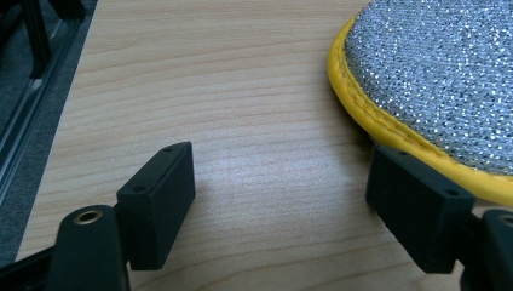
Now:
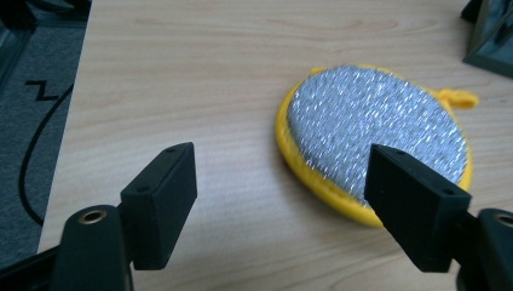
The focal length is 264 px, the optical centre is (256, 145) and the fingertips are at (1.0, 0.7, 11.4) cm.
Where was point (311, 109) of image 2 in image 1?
[380, 43]
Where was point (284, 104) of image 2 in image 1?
[340, 42]
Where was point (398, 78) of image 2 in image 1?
out of view
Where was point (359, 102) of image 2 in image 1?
[453, 27]
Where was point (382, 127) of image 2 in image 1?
[493, 58]
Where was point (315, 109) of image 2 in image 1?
[385, 42]
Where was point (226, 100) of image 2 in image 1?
[266, 41]
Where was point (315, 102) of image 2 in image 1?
[385, 32]
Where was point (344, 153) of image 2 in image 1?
[432, 91]
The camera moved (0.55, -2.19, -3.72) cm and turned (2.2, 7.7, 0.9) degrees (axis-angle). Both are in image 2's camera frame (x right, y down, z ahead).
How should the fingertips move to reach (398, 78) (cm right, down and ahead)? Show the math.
Same point in image 1: out of view, so can't triangulate
Depth: about 18.2 cm
Right of the camera = (x - centre x) * depth / focal length = (398 - 256) * 18.2 / 264 = 9.8 cm
Down from the camera = (y - centre y) * depth / focal length = (78 - 145) * 18.2 / 264 = -4.6 cm
From the fingertips = (right, down, depth) - fingertips = (9.8, -4.6, 18.2) - (1.0, 0.7, 11.4) = (8.8, -5.3, 6.8) cm
Between the fingers? no
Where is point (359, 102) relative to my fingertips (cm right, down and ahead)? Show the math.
Same point in image 1: (453, 27)
Lens distortion: small
Corrected for the turn = (453, 27) rotated by (-2.2, -7.7, -0.9) degrees = (399, 46)
Parallax in y = 46 - 102 = -56 px
Pixels from centre = 46 - 145 = -99 px
Depth = (focal length * move down - pixels from centre * move ahead) / parallax = (264 * (-2.19) - (-99) * (-3.72)) / (-56) = (-578.16 - 368.28) / (-56) = -946.44 / (-56) = 16.9 cm
Right of the camera = (x - centre x) * depth / focal length = (359 - 256) * 16.9 / 264 = 6.6 cm
Down from the camera = (y - centre y) * depth / focal length = (102 - 145) * 16.9 / 264 = -2.8 cm
From the fingertips = (right, down, depth) - fingertips = (6.6, -2.8, 16.9) - (1.0, 0.7, 11.4) = (5.6, -3.5, 5.5) cm
Between the fingers? no
